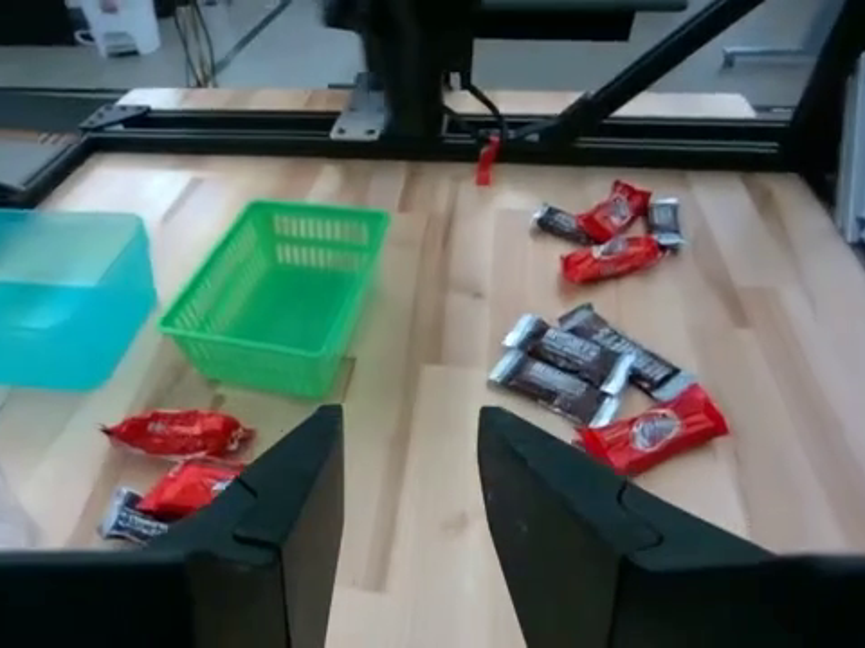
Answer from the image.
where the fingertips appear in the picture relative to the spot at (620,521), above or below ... above
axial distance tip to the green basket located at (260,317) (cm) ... 31.3
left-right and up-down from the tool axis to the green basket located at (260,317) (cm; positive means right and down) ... (-8.5, 8.4)
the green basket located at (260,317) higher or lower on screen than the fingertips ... higher
